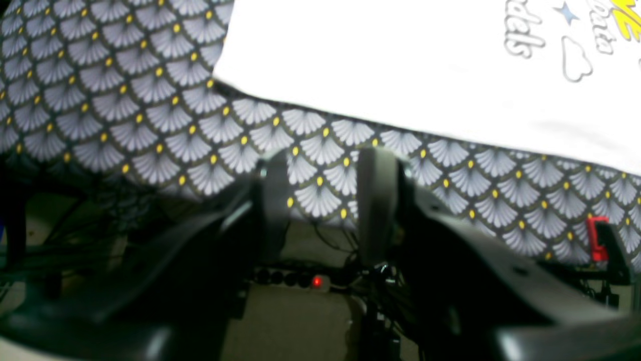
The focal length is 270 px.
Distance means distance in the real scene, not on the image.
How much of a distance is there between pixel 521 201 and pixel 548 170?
0.122 feet

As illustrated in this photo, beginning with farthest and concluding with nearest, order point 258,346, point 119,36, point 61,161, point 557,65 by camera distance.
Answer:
point 258,346, point 557,65, point 119,36, point 61,161

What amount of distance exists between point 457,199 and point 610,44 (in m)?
0.22

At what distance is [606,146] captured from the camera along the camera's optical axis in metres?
0.23

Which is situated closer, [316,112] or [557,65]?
[316,112]

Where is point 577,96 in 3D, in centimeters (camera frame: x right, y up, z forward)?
(21.7, 7.5, 23.1)

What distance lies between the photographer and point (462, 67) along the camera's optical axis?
0.754ft

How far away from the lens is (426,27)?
0.772ft

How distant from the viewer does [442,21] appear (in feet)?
0.78

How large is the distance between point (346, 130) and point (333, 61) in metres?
0.06

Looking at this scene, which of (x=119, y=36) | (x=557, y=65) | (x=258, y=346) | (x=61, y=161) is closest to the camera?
(x=61, y=161)

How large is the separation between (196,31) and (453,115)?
219 millimetres

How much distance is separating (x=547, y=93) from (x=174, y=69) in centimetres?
30.7

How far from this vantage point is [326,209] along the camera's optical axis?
0.647 ft

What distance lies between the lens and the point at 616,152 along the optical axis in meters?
0.23

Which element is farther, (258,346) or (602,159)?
(258,346)

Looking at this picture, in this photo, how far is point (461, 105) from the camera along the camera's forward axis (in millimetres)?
223

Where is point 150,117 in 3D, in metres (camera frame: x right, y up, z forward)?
(-0.130, 0.049, 0.200)

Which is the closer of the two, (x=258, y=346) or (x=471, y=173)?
(x=471, y=173)

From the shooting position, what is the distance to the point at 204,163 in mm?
196

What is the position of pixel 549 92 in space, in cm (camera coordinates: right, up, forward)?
(19.1, 7.8, 23.0)

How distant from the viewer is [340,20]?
23.1 centimetres

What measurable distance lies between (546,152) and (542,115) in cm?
3.2
